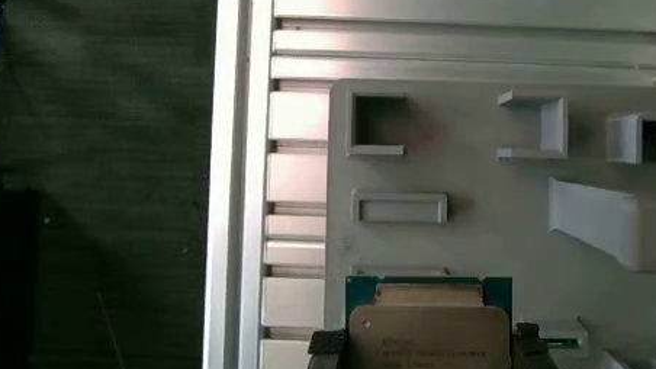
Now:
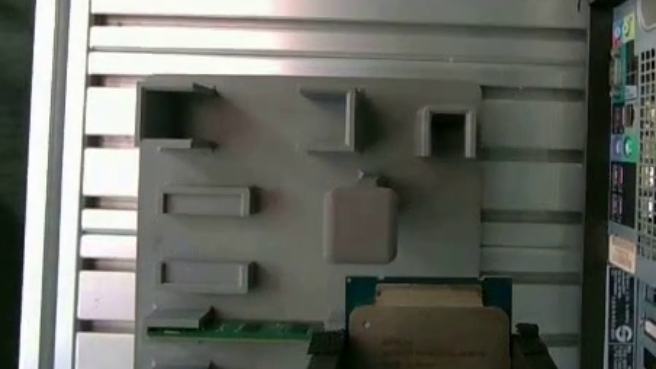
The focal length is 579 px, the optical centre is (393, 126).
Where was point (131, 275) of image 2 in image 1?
[317, 282]
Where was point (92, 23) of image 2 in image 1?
[274, 27]
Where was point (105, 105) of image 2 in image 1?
[288, 110]
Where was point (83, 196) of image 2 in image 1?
[266, 202]
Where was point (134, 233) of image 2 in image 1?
[321, 239]
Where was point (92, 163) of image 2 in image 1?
[274, 168]
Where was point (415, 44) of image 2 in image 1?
[601, 51]
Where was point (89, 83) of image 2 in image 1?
[271, 87]
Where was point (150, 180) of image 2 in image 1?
[342, 186]
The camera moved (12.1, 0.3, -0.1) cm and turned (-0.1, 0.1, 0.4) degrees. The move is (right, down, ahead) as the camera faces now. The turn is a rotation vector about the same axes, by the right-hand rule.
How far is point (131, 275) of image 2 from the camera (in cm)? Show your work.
Match in image 1: (317, 282)
Lens distortion: small
With the camera's turn undone = (317, 282) rotated by (0.1, -0.1, -0.4) degrees = (317, 281)
Shift in x = 317 − 131 = 186 px
Pixels from centre = 317 − 393 = -76 px
Depth = (focal length × move right − pixels from centre × move ahead) / shift = (579 × 12.1 − (-76) × (-0.1)) / 186 = (7005.9 − 7.6) / 186 = 6998.3 / 186 = 37.6 cm
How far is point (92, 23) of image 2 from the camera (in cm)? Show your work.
Match in image 1: (274, 27)
Lens distortion: small
With the camera's turn undone = (274, 27) rotated by (0.1, -0.1, -0.4) degrees = (272, 27)
Shift in x = 272 − 92 = 180 px
Pixels from centre = 272 − 393 = -121 px
Depth = (focal length × move right − pixels from centre × move ahead) / shift = (579 × 12.1 − (-121) × (-0.1)) / 180 = (7005.9 − 12.1) / 180 = 6993.8 / 180 = 38.9 cm
